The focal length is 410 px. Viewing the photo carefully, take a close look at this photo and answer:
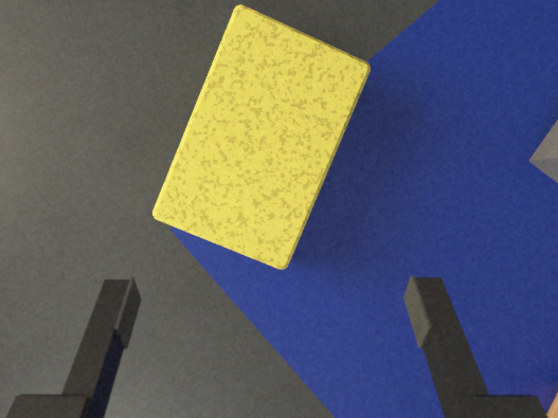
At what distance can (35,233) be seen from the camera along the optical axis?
0.23 meters

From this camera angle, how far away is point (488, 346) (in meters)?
0.26

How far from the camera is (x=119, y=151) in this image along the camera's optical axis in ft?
0.76

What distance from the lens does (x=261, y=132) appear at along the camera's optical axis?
20.5cm

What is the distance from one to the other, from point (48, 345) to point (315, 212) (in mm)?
174

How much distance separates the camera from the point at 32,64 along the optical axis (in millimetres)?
224

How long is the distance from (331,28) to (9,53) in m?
0.18

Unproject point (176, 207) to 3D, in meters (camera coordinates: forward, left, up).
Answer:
(0.201, 0.051, 0.000)

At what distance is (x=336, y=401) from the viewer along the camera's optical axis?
9.80 inches

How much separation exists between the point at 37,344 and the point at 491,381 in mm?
276

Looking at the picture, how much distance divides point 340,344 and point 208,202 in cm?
12.1

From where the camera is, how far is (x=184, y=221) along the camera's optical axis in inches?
7.95

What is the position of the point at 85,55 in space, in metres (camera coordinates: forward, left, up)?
(0.227, 0.108, 0.085)

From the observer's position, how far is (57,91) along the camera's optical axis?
22.6 cm
